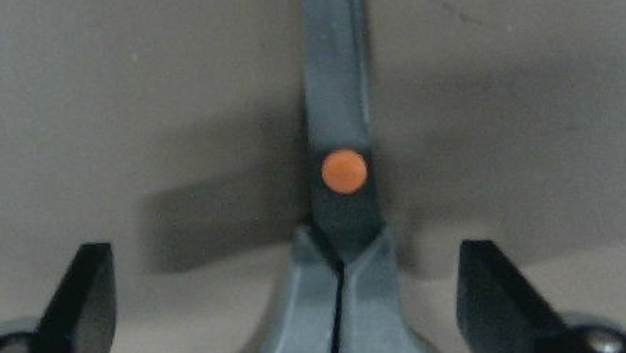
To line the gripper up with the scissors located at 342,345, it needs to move 0.6 inches right.
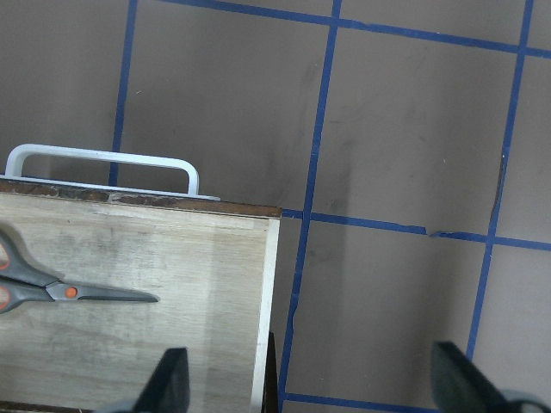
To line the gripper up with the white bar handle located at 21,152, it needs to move 9.3 inches left.
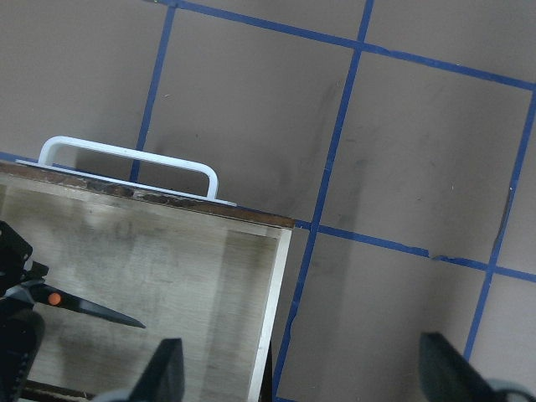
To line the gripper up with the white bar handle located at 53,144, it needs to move 8.4 inches left.
